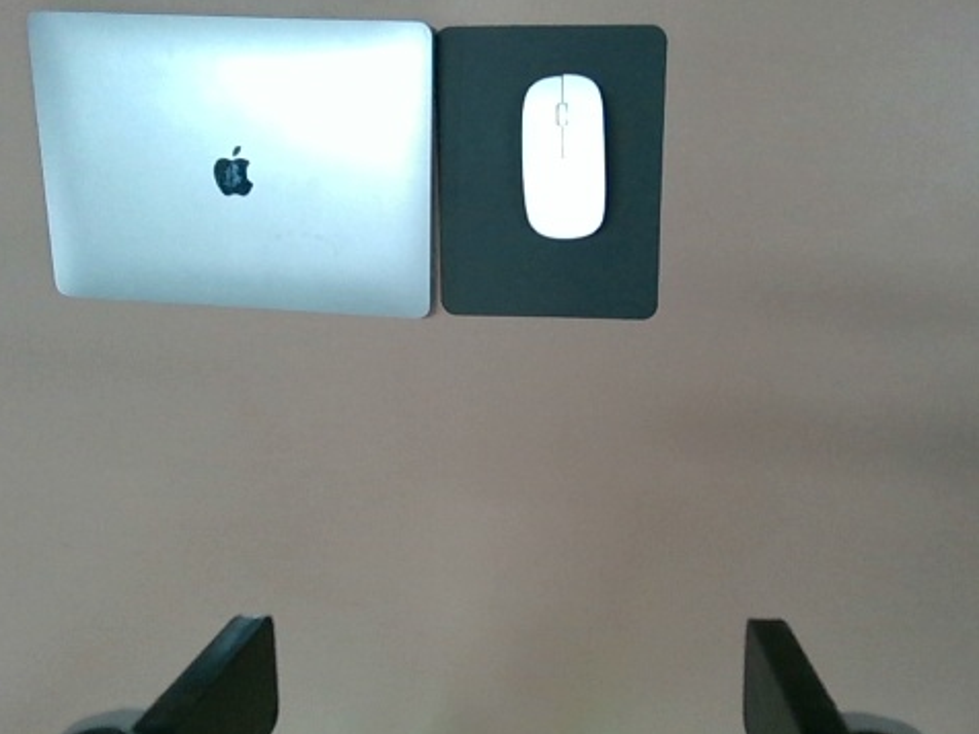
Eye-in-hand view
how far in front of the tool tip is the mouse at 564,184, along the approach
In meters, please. 0.422 meters
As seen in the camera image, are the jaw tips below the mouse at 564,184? yes
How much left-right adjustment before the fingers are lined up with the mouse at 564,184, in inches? right by 0.5 inches
